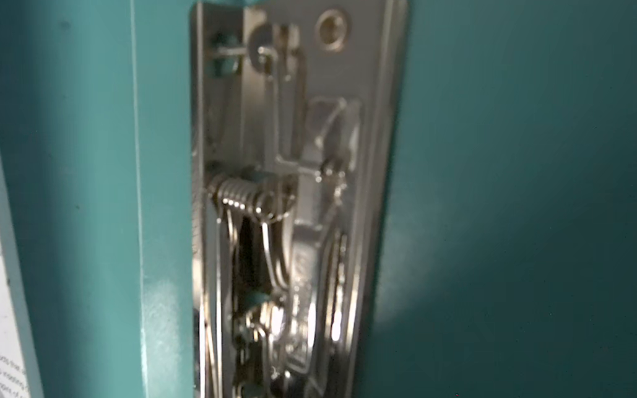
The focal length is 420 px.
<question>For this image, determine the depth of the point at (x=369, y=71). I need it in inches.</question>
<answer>About 3 inches</answer>
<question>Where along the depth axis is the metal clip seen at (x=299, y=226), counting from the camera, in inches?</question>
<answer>About 3 inches</answer>
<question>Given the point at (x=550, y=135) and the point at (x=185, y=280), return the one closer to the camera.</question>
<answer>The point at (x=550, y=135)</answer>
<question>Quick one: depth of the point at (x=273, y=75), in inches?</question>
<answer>About 3 inches</answer>
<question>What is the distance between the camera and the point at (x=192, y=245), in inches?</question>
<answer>About 4 inches</answer>
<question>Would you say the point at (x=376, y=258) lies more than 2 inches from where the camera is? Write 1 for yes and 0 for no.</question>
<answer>1</answer>
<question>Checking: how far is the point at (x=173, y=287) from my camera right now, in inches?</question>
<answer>About 4 inches</answer>
